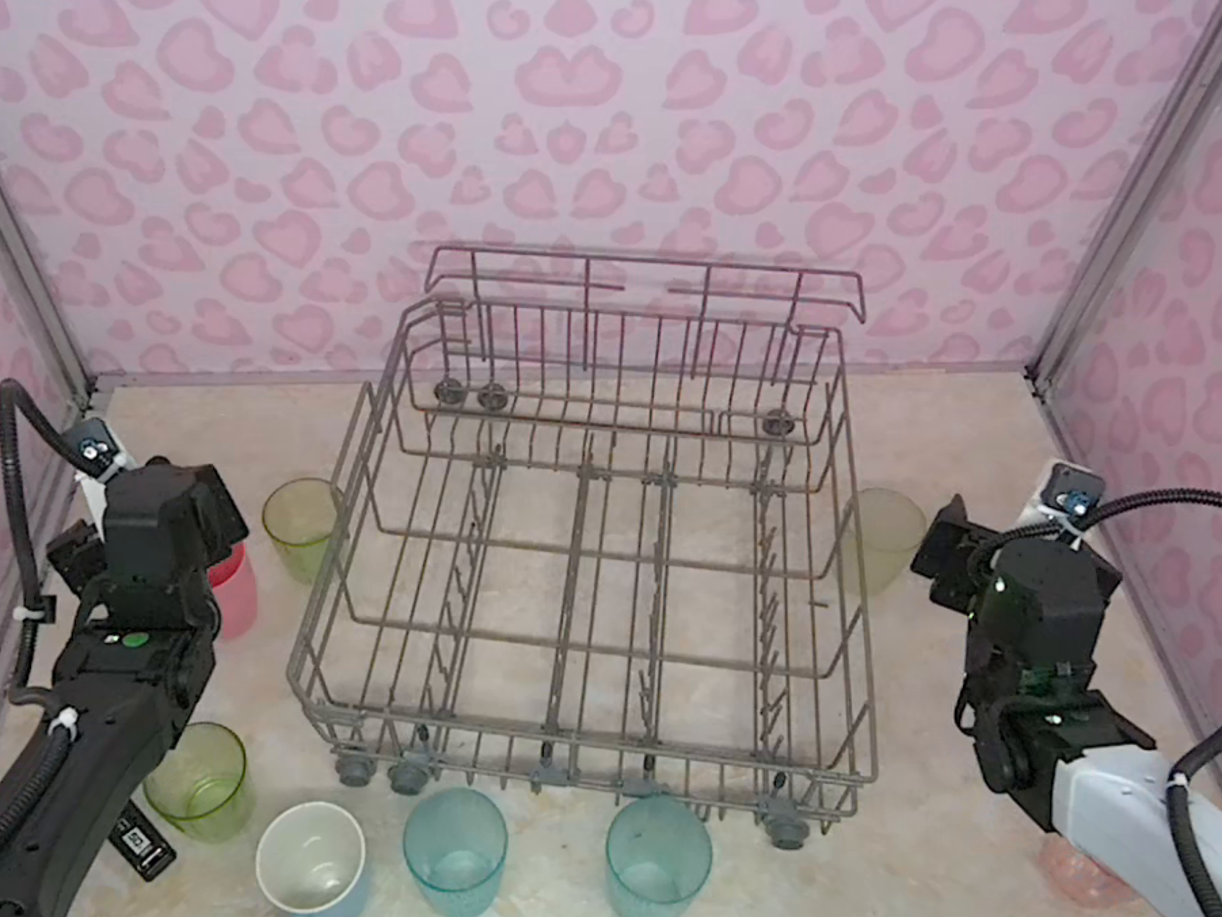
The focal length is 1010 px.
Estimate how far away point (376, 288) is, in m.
1.167
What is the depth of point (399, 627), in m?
0.982
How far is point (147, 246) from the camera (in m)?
1.123
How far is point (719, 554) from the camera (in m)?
1.060
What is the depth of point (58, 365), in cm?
121.5
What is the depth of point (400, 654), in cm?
95.9
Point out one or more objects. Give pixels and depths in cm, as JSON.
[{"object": "yellow-green translucent cup", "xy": [303, 544], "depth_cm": 98.0}, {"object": "grey wire dish rack", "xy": [586, 517], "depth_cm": 105.2}, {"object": "white blue ceramic mug", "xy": [304, 847], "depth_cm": 78.1}]
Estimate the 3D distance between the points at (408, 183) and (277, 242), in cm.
16.8
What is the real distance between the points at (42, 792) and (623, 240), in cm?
82.6
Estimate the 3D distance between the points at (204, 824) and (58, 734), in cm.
31.5
